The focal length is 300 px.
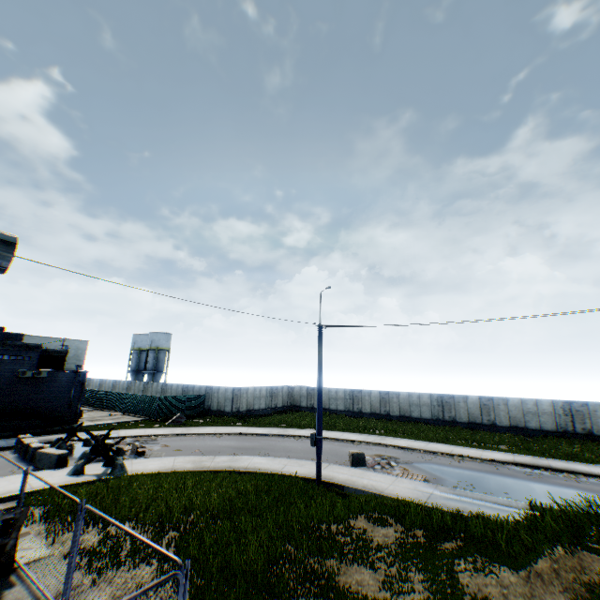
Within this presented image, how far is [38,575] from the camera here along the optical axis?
710 centimetres

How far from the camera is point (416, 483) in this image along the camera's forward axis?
1491cm

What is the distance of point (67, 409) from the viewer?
1103 inches

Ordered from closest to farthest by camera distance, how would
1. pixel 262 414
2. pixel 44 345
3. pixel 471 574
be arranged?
pixel 471 574 < pixel 262 414 < pixel 44 345

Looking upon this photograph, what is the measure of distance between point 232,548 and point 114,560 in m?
3.20

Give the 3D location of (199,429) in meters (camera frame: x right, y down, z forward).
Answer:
(-9.14, 11.77, 27.20)

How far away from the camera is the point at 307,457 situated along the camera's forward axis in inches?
784

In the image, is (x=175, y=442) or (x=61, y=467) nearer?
(x=61, y=467)

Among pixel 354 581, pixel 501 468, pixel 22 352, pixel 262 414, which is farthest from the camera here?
pixel 262 414

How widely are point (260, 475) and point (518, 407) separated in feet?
93.0

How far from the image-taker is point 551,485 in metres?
15.8

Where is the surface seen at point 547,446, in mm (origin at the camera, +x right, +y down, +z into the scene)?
(19618, 11608, 23734)

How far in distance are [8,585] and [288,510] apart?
760 centimetres

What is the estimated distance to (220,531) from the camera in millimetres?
9500

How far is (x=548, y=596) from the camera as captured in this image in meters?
6.49

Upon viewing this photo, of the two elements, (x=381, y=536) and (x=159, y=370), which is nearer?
(x=381, y=536)

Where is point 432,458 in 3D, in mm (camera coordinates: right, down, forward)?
(8982, 10759, 20312)

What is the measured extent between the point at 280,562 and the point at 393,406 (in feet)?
106

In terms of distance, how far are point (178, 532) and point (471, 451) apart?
20.6 m

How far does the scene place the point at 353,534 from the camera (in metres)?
9.36

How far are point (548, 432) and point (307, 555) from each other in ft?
103

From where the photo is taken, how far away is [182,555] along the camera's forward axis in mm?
7863

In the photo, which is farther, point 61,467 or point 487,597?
point 61,467
